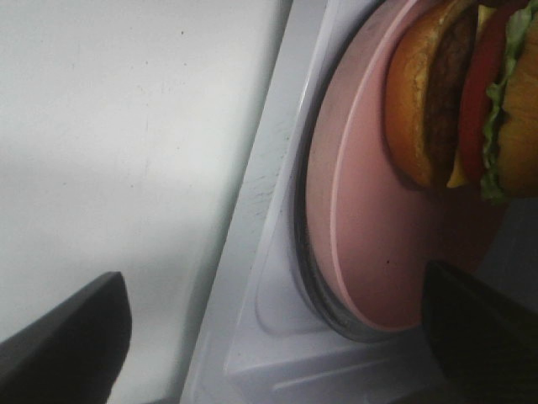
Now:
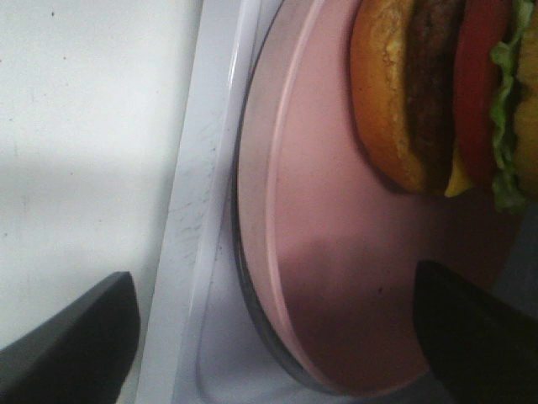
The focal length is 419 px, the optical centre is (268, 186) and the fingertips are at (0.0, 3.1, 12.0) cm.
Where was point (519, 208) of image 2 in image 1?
[497, 199]
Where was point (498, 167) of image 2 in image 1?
[485, 168]
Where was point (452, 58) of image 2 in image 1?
[460, 90]
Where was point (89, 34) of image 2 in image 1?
[203, 48]
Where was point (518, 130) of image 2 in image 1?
[500, 142]
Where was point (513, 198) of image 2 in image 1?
[494, 192]
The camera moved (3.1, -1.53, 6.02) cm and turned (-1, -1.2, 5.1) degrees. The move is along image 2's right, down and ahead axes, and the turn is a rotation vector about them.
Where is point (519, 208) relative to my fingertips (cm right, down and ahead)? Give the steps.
In image 1: (497, 199)
Lens distortion: small
Without the rotation = (497, 199) rotated by (1, 1.2, -5.1) degrees = (508, 171)
Shift in y = 171 − 208 = -37 px
Pixels from centre = 171 − 186 = -15 px
Depth = (focal length × move down − pixels from centre × move ahead) / shift = (419 × (-1.53) − (-15) × 6.02) / (-37) = (-641.07 − (-90.3)) / (-37) = -550.77 / (-37) = 14.9 cm
Right of the camera = (x − centre x) × depth / focal length = (519 − 268) × 14.9 / 419 = 8.9 cm
Down from the camera = (y − centre y) × depth / focal length = (208 − 186) × 14.9 / 419 = 0.8 cm
From the fingertips = (right, down, depth) − fingertips = (8.9, 0.8, 14.9) − (0.0, 3.1, 12.0) = (8.9, -2.3, 2.9) cm
If I closed now, would that point be between the fingertips? no
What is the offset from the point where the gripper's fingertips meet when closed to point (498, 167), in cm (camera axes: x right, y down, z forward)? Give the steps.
In image 1: (485, 168)
Lens distortion: small
Without the rotation = (485, 168) rotated by (1, 1.2, -5.1) degrees = (494, 141)
Shift in y = 141 − 167 = -26 px
Pixels from centre = 141 − 186 = -45 px
Depth = (focal length × move down − pixels from centre × move ahead) / shift = (419 × (-1.53) − (-45) × 6.02) / (-26) = (-641.07 − (-270.9)) / (-26) = -370.17 / (-26) = 14.2 cm
Right of the camera = (x − centre x) × depth / focal length = (498 − 268) × 14.2 / 419 = 7.8 cm
Down from the camera = (y − centre y) × depth / focal length = (167 − 186) × 14.2 / 419 = -0.6 cm
From the fingertips = (right, down, depth) − fingertips = (7.8, -0.6, 14.2) − (0.0, 3.1, 12.0) = (7.8, -3.7, 2.2) cm
If I closed now, would that point be between the fingertips? no
